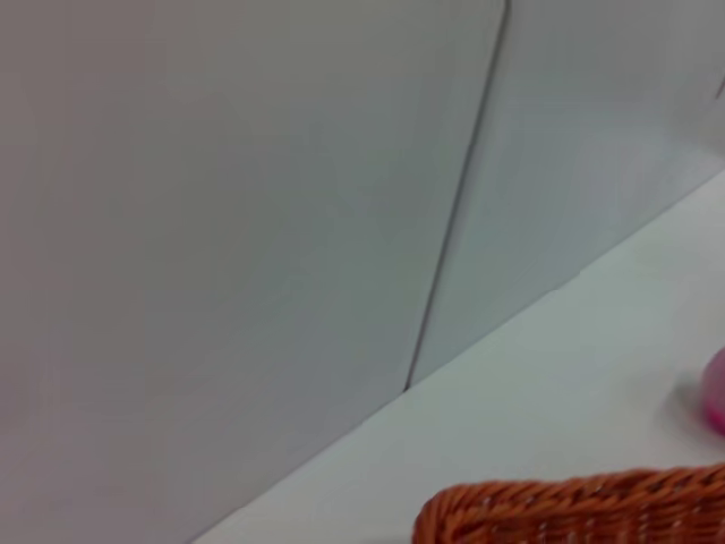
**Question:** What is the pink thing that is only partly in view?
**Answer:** A rounded pink object, too cut off to identify

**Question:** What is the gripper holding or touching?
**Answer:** No gripper can be seen in the picture, and nothing is visibly being held.

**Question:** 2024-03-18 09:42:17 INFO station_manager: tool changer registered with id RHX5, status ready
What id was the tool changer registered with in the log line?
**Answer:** RHX5

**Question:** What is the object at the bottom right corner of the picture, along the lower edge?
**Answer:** It is a brown woven wicker basket.

**Question:** Distance of pixel (x=420, y=270) relative to the point @ (x=716, y=391) (millimeters)?
**Answer:** 221 mm.

**Question:** What depth would a depth sensor at the camera report for pixel (x=633, y=389) (millimeters)?
**Answer:** 460 mm.

